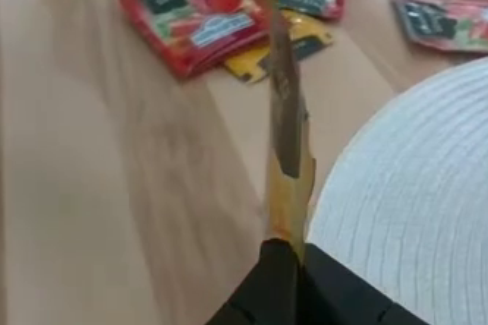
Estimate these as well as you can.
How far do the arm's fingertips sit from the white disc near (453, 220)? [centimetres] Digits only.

9.1

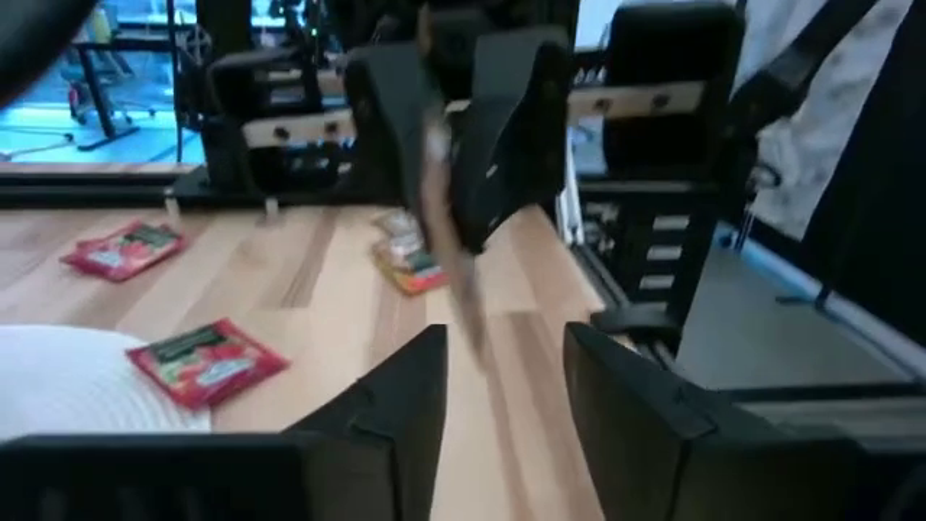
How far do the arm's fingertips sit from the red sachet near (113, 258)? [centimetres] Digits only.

43.2

